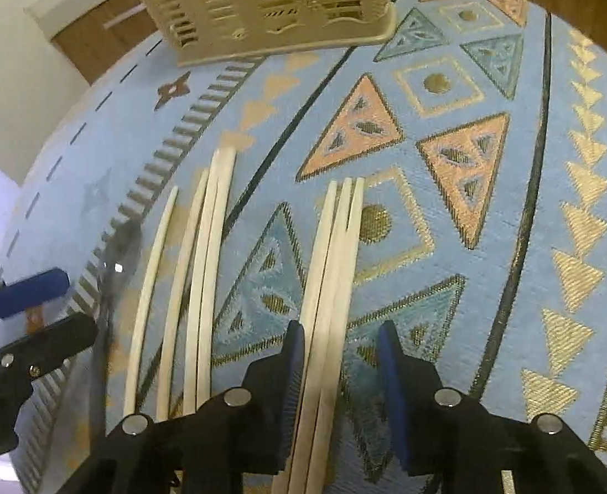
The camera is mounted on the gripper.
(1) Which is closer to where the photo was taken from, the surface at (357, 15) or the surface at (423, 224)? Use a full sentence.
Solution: Between the surface at (357, 15) and the surface at (423, 224), the one that comes first in depth is the surface at (423, 224).
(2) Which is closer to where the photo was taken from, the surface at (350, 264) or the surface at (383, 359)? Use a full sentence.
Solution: Between the surface at (350, 264) and the surface at (383, 359), the one that comes first in depth is the surface at (383, 359).
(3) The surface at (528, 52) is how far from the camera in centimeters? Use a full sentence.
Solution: The camera sees the surface at (528, 52) at a depth of 17.1 cm.
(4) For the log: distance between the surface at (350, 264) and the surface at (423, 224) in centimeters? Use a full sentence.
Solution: The distance from the surface at (350, 264) to the surface at (423, 224) is 3.7 cm.
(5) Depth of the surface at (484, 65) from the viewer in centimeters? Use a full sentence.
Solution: The estimated depth of the surface at (484, 65) from the camera is 17.3 cm.
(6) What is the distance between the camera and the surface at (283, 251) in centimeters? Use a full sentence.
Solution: The depth of the surface at (283, 251) is 15.4 cm.
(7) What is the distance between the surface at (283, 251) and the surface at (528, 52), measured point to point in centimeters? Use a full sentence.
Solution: As the crow flies, the surface at (283, 251) to the surface at (528, 52) is 21.6 cm.
